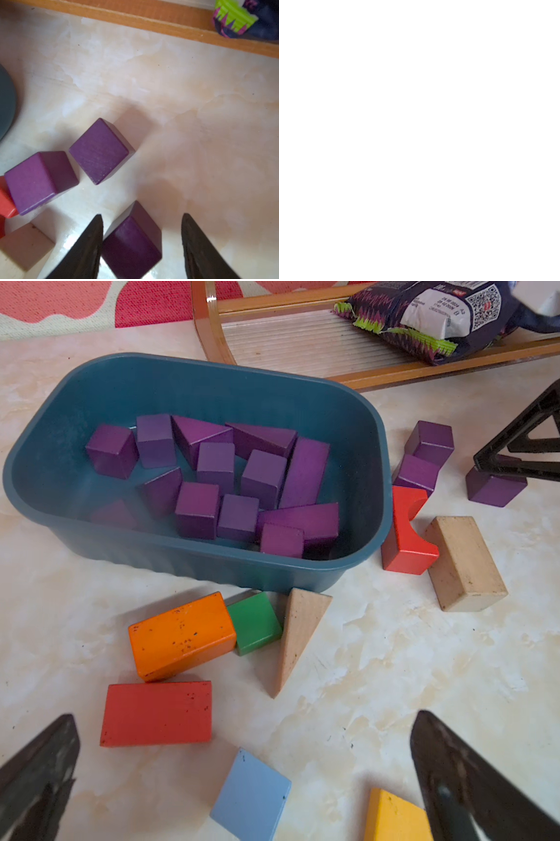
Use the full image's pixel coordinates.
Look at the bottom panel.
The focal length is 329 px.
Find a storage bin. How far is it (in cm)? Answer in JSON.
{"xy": [20, 473], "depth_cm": 21.0}
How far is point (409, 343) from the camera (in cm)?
35.9
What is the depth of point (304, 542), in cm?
23.6
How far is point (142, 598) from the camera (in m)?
0.234
